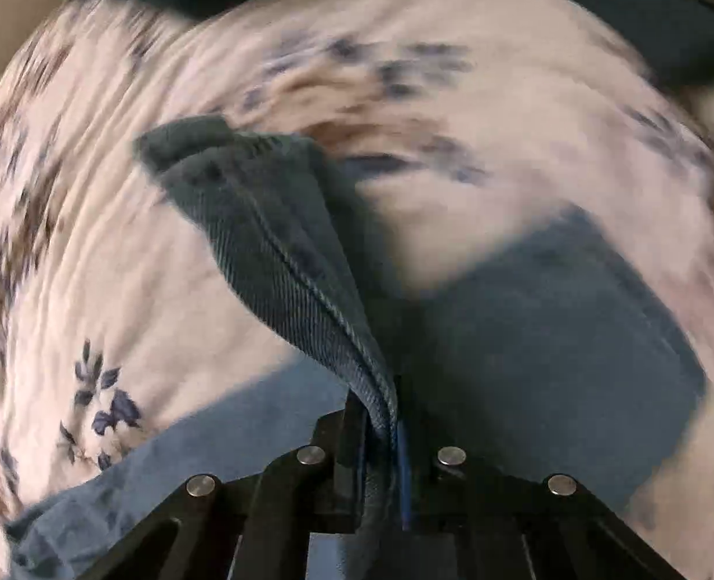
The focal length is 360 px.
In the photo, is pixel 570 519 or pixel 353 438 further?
pixel 353 438

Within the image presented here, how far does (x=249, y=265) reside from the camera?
10.7 centimetres

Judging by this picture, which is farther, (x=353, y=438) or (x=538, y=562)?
(x=353, y=438)

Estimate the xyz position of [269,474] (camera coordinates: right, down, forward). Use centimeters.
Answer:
(-1.9, 3.9, 6.8)

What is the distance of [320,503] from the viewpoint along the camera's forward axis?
65 millimetres

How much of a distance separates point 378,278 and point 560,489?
12.8cm

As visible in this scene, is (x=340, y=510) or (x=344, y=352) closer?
(x=340, y=510)

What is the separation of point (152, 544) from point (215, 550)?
0.013 meters

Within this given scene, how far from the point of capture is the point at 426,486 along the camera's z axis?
0.067 metres

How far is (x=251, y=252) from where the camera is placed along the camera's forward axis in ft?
0.353

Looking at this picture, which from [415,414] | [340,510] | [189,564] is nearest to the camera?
[189,564]

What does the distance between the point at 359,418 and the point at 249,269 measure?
0.055 m

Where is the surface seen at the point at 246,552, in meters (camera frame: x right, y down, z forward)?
(-0.019, 0.043, 0.045)

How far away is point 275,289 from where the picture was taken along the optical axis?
10.7 centimetres

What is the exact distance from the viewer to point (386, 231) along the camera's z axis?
17.1 centimetres

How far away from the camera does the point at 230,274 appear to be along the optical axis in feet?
0.351

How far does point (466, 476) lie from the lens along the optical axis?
6.8cm

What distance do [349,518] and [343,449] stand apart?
0.018 m

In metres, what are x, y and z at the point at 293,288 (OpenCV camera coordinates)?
(-0.019, 0.000, 0.106)

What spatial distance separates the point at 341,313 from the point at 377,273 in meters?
0.070

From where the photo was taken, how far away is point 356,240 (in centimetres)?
17.5

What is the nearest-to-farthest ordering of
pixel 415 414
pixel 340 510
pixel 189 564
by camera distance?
pixel 189 564
pixel 340 510
pixel 415 414

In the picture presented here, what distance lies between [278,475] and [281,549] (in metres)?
0.022
